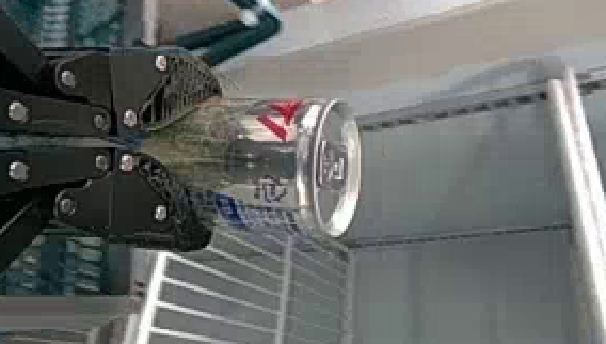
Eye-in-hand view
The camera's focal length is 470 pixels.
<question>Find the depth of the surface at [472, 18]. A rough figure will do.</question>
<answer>24 centimetres.</answer>
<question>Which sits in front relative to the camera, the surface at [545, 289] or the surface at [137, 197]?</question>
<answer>The surface at [137, 197].</answer>
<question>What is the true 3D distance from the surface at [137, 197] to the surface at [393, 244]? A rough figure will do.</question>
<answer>50 centimetres.</answer>
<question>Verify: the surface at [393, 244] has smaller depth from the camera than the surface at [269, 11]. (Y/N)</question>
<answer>N.</answer>
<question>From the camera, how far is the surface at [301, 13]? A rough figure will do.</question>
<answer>31 centimetres.</answer>
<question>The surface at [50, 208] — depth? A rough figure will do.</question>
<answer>14 centimetres.</answer>
